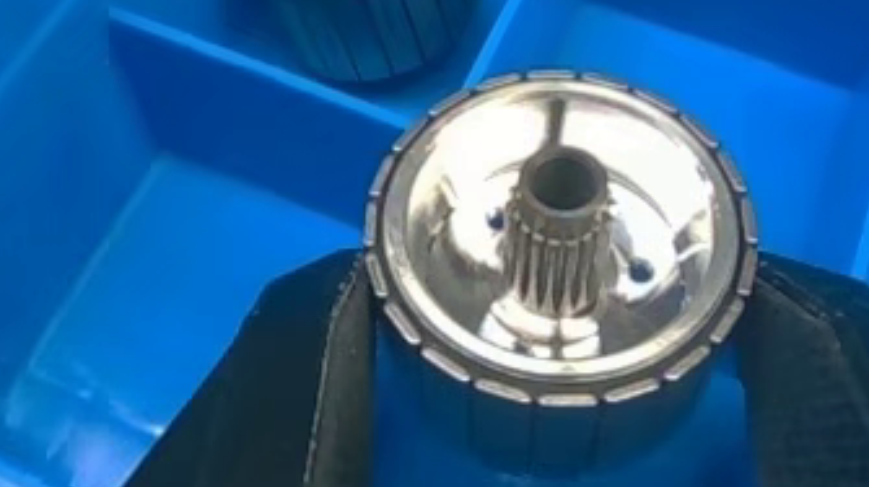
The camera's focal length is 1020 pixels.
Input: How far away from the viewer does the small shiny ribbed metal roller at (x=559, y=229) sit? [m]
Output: 0.091 m
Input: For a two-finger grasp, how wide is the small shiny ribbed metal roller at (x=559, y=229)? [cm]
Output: 3.8 cm
